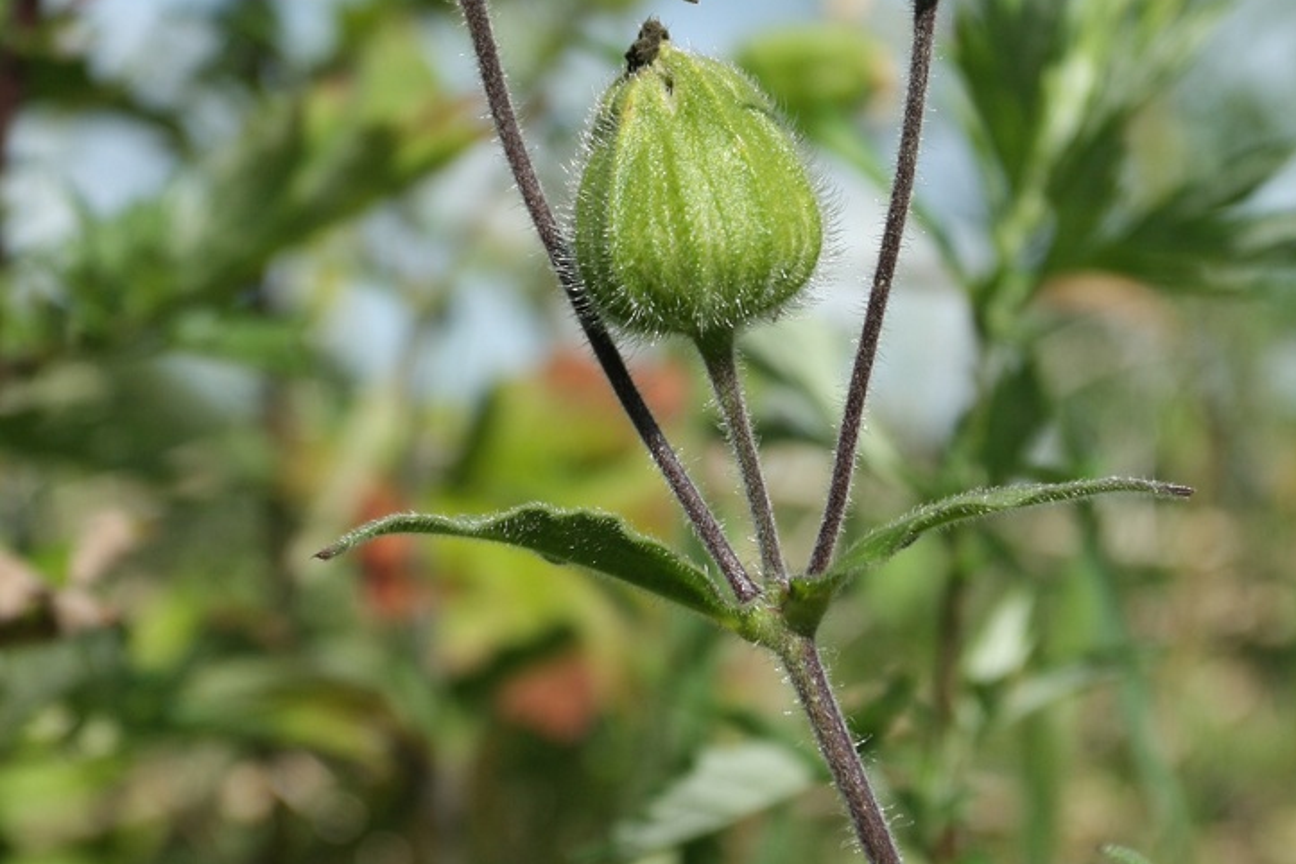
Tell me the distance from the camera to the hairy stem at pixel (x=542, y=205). 8.2 inches
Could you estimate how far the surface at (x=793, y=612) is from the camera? 8.0 inches
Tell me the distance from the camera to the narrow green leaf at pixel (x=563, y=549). 7.9 inches
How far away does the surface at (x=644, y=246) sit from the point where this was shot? 8.1 inches
